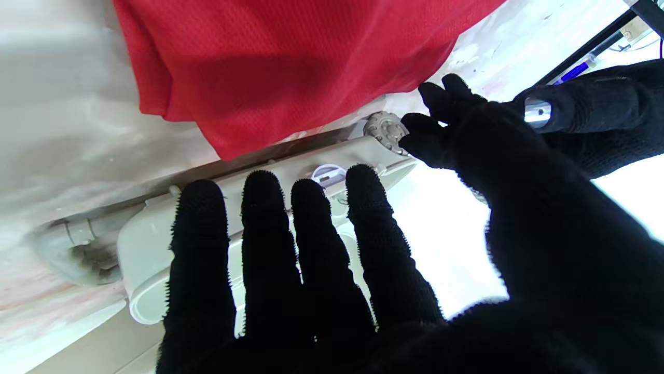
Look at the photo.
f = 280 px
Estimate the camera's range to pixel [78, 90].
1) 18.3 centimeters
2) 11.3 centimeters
2)

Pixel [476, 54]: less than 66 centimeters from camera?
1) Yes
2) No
1)

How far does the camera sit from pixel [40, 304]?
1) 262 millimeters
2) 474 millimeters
1)

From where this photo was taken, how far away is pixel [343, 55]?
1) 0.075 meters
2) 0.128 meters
2)

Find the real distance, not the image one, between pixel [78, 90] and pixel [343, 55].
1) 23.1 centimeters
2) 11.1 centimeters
2)

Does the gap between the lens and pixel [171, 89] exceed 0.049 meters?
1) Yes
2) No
1)

